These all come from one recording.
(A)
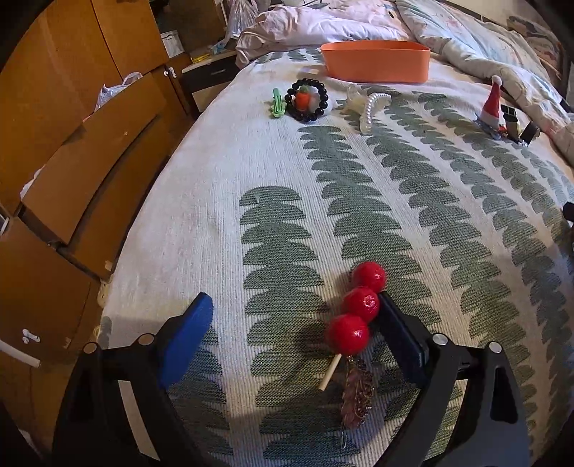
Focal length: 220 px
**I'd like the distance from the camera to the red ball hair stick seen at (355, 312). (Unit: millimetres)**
93 millimeters.

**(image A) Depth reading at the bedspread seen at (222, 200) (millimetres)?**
167 millimeters.

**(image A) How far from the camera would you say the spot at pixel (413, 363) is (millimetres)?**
63 millimeters.

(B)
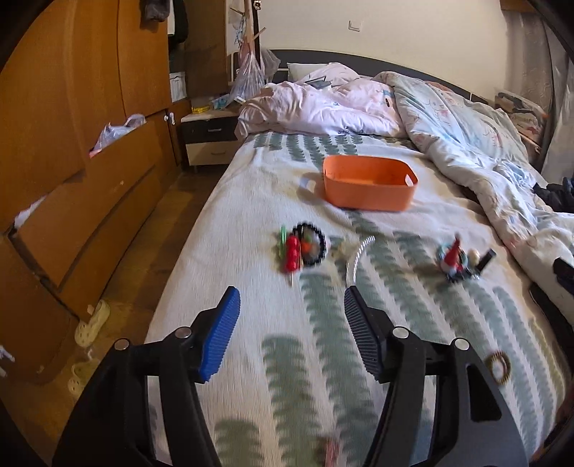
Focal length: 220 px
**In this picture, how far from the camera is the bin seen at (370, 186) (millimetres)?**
380 millimeters.

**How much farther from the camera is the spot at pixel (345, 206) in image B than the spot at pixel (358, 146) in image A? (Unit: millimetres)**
237 millimeters.

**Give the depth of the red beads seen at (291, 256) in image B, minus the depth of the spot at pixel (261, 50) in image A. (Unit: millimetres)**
-331 millimeters.

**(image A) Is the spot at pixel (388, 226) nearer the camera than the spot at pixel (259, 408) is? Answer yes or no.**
No.

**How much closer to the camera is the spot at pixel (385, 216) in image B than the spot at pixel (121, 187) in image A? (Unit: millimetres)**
256 millimeters.

